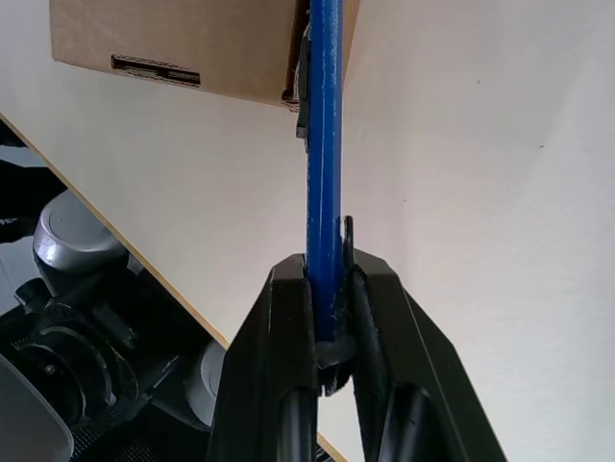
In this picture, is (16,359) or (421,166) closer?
(421,166)

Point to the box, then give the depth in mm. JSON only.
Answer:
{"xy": [192, 44], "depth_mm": 112}

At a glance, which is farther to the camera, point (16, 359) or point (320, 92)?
point (16, 359)

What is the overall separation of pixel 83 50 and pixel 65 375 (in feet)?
0.835

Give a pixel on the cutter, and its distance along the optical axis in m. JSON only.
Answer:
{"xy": [324, 115], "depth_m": 0.080}

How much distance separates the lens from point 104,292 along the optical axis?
337 millimetres

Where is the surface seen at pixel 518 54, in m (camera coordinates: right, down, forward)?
(0.079, -0.064, 0.137)

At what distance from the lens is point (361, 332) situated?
2.85 inches

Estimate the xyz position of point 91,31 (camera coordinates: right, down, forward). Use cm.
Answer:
(-6.8, -6.4, 12.1)

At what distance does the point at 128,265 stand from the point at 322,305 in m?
0.346

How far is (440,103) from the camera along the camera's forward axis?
150 mm

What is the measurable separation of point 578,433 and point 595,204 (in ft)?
0.336

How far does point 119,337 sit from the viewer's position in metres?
0.313

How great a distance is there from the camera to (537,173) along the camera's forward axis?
144 mm

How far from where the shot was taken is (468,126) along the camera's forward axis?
0.149 metres

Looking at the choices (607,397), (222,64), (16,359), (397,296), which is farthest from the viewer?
(16,359)

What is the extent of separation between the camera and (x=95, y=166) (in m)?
0.222

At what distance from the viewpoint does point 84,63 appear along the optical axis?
0.126m

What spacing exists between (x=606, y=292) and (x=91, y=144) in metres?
0.263
